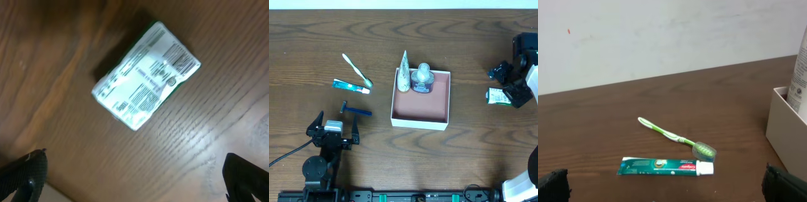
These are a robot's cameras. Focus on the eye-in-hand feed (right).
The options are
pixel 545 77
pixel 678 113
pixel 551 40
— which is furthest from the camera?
pixel 545 77

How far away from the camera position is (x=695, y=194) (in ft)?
0.89

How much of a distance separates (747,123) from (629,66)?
367mm

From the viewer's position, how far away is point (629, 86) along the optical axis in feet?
1.92

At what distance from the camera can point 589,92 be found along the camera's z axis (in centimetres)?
58.1

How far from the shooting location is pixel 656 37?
0.56 metres

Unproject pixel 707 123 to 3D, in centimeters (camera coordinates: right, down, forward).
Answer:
(6.8, 4.4, 40.0)

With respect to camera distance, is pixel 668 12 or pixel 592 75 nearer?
pixel 668 12

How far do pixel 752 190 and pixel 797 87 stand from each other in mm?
143

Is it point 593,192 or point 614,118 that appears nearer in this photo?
point 593,192

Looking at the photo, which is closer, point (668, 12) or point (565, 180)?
point (565, 180)

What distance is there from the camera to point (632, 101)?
50.8 cm

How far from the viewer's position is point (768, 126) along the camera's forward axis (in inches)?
13.17

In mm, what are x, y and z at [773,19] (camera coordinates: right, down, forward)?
(276, -224, 575)

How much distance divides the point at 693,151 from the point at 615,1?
41.5cm

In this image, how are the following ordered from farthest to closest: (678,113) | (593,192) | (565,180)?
(678,113), (593,192), (565,180)

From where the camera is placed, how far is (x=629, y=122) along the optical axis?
1.405ft

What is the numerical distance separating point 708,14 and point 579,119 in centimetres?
42.5

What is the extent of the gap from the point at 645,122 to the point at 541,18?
1.273ft

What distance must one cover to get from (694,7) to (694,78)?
0.19 meters

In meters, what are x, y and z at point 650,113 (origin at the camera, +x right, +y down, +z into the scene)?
(-0.049, 0.027, 0.451)

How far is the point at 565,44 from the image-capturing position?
1.775 ft

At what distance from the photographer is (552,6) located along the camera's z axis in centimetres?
49.4
